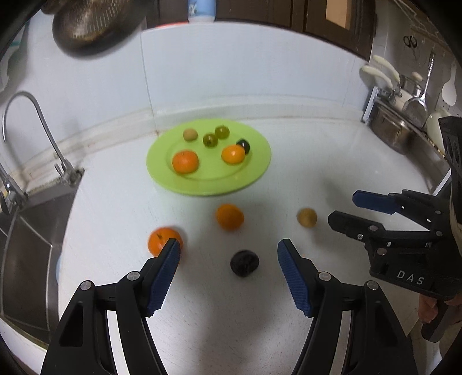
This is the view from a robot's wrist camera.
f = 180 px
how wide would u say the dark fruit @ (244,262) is 0.030 m
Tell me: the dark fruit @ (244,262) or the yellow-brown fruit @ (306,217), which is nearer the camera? The dark fruit
